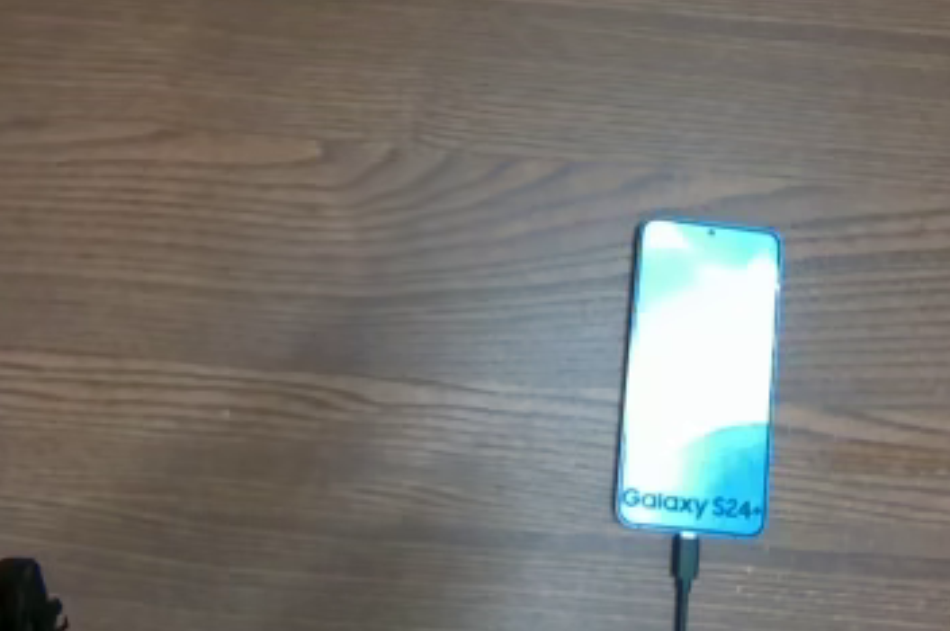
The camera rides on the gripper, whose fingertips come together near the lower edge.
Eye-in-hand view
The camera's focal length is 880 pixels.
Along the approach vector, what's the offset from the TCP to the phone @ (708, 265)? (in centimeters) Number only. 34.6
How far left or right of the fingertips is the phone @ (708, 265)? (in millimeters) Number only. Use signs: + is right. 112
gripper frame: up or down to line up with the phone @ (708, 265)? down
